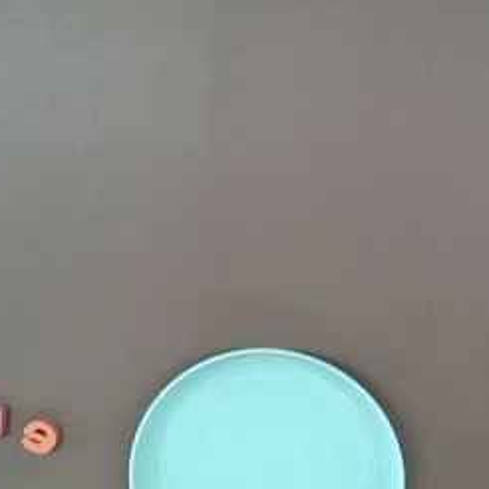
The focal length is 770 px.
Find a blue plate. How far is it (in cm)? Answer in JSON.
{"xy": [267, 478], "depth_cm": 56.9}
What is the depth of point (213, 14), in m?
0.527
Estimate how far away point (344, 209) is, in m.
0.543
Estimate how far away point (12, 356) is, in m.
0.570
